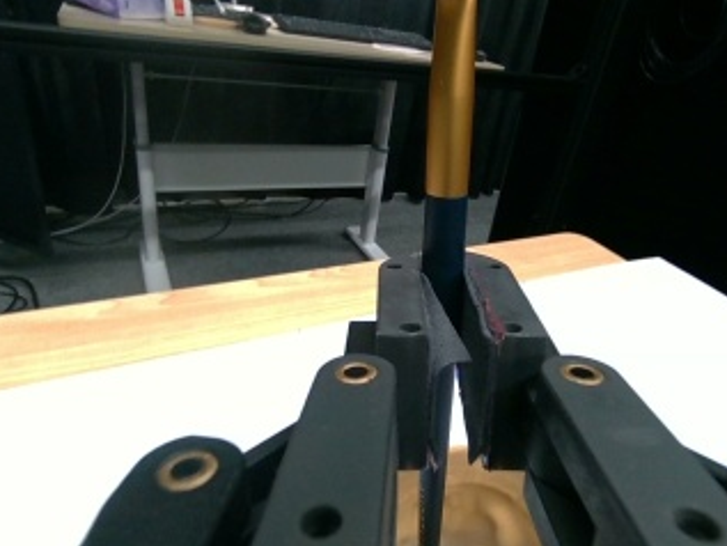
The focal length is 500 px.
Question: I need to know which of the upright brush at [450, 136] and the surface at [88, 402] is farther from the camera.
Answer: the surface at [88, 402]

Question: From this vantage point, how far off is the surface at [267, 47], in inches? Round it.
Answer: 38 inches

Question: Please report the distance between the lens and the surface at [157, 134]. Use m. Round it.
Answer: 1.48 metres

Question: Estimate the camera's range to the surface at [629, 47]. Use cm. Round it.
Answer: 121 centimetres

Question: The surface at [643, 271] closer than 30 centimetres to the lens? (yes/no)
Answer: no

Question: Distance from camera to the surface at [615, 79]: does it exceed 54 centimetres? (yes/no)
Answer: yes

